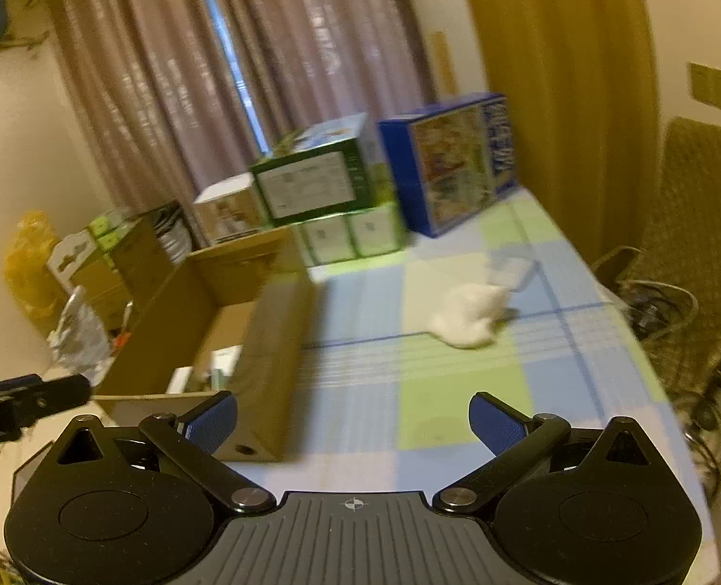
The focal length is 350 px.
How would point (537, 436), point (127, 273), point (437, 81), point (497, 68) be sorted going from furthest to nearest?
1. point (437, 81)
2. point (127, 273)
3. point (497, 68)
4. point (537, 436)

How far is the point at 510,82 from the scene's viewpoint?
64.4cm

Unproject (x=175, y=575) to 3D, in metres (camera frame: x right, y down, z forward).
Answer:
(-0.026, 0.039, 0.033)

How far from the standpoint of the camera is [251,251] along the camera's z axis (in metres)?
0.584

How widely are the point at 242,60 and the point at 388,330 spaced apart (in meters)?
1.448

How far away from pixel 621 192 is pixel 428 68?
0.974 m

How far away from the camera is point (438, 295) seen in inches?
20.95

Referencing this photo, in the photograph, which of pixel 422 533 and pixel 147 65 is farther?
pixel 147 65

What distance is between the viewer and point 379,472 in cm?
33.0

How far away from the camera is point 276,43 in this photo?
4.123 ft

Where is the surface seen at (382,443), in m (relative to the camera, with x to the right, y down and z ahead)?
(0.024, 0.162, 0.357)

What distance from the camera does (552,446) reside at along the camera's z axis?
69 millimetres

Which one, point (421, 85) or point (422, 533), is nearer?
point (422, 533)

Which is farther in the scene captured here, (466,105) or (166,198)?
(166,198)

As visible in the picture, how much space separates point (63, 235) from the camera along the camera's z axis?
4.649 feet

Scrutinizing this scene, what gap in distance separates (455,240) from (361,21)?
49.12 inches

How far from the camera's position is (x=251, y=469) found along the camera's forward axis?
0.362 m

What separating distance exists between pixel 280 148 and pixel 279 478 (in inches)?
22.47

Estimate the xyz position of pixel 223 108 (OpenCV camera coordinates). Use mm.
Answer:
(-636, -879, 1432)

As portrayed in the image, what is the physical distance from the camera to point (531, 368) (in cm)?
38.1

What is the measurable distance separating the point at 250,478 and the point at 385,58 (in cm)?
159.5

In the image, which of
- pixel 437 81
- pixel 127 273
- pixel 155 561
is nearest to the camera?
pixel 155 561

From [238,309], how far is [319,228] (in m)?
0.216
